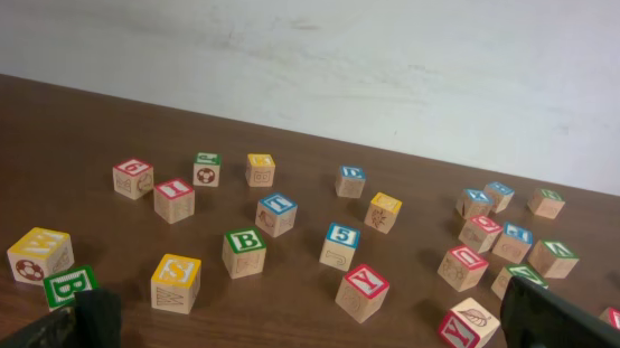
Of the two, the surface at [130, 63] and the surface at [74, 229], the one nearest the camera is the surface at [74, 229].
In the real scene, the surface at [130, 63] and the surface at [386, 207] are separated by 471 millimeters, point to point.
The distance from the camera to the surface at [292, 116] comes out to 616 millimeters.
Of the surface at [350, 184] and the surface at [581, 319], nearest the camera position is the surface at [581, 319].
